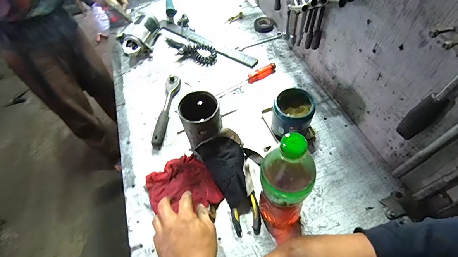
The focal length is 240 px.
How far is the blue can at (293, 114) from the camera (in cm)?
57.1
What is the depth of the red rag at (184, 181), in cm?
52.8
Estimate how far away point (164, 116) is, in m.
0.653
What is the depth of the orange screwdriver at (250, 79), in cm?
70.6
